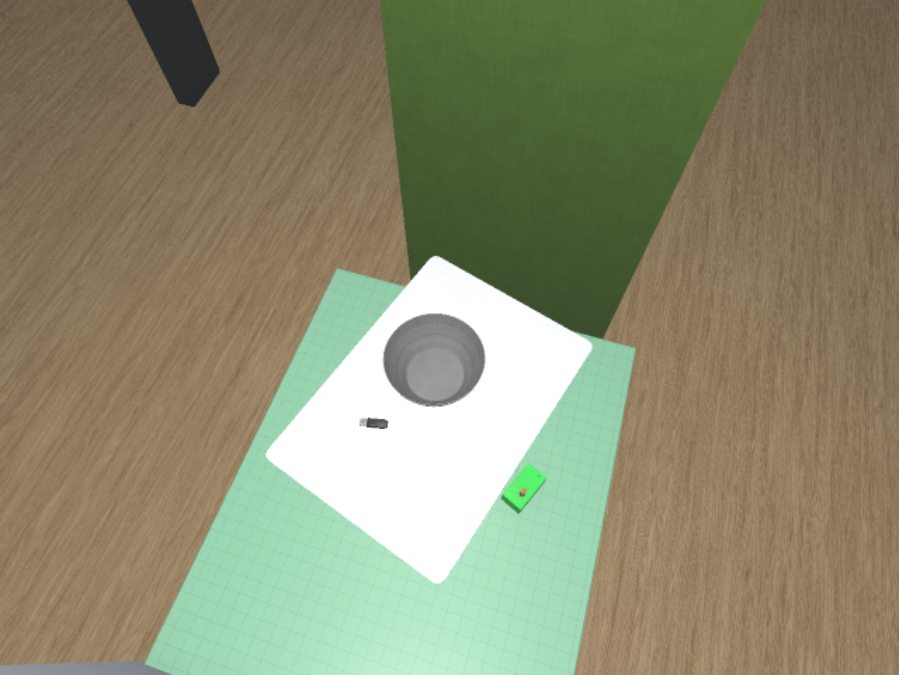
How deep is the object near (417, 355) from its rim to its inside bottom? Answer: 6.5 centimetres.
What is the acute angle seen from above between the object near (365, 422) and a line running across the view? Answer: 5°.
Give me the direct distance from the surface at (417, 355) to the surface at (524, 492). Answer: 30.4 centimetres.
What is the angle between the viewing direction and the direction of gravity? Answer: 28°.
